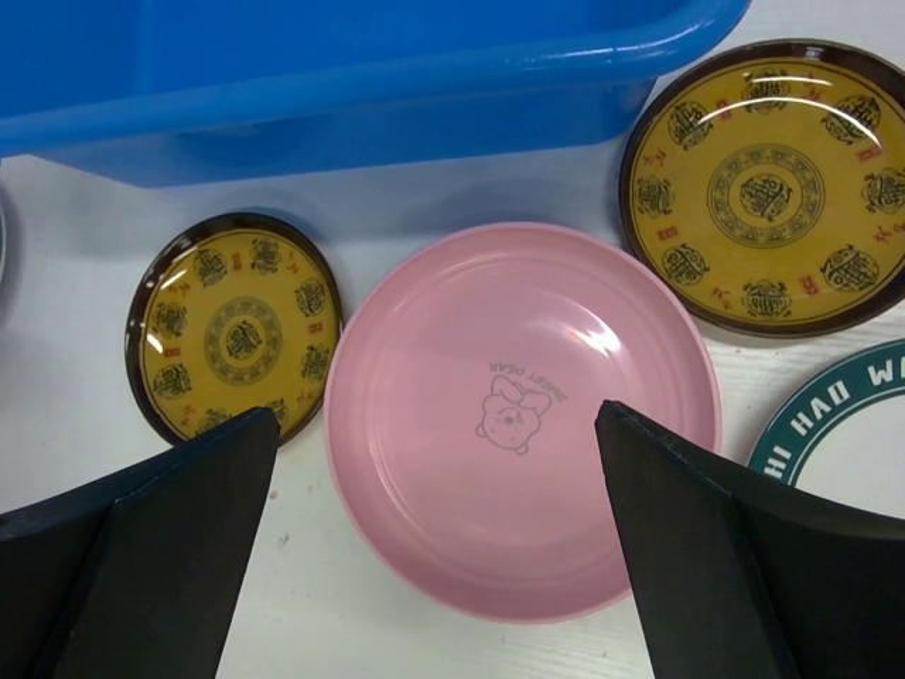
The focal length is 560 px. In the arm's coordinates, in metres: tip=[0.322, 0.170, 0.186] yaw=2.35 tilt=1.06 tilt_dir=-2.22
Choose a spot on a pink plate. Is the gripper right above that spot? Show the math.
Pink plate: pixel (523, 495)
Where the gripper would land: (520, 428)
Error right in the picture ≈ 0.000 m
Error up in the picture ≈ -0.035 m
Picture right, in the arm's axes = (cos(yaw), sin(yaw)) = (cos(2.35), sin(2.35)) = (-0.703, 0.711)
Picture up, in the arm's axes = (-sin(yaw), cos(yaw)) = (-0.711, -0.703)
Move = error right × picture right + error up × picture up = 0.000 × (-0.703, 0.711) + (-0.035) × (-0.711, -0.703) = (0.025, 0.025) m
Target = tip + move = (0.322, 0.170) + (0.025, 0.025) = (0.347, 0.195) m
Length of the move = √(0.025² + 0.025²) = 0.035 m
Lined up (within 0.02 m)? 0.035 ≥ 0.02, so no
